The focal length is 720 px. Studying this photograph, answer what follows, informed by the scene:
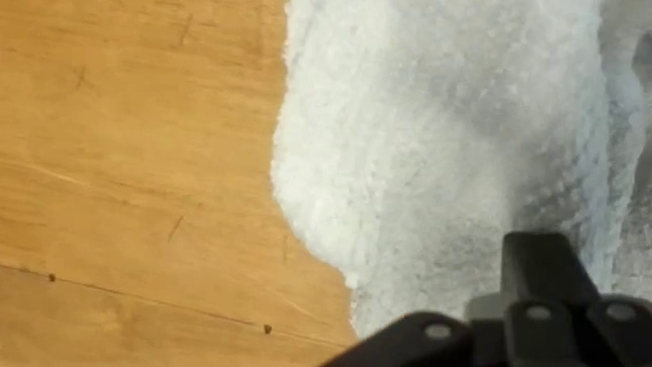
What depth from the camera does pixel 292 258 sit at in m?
0.39

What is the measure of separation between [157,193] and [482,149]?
0.28 m

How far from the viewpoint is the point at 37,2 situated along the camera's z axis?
376 millimetres

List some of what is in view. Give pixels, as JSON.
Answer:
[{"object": "towel", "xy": [453, 60]}]

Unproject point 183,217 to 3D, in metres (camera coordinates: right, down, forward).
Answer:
(-0.076, 0.018, 0.404)

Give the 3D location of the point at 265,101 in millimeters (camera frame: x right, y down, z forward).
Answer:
(-29, -40, 359)

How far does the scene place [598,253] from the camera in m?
0.16

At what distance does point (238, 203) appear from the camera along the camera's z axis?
390mm

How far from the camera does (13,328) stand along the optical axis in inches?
19.02

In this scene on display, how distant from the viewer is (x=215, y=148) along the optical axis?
1.245 feet

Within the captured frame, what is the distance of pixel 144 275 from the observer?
431 mm

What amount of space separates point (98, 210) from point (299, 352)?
13.8 cm

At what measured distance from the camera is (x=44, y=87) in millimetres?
396

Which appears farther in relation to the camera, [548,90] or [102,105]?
[102,105]

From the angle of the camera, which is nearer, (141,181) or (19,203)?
(141,181)

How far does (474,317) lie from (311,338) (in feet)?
0.93
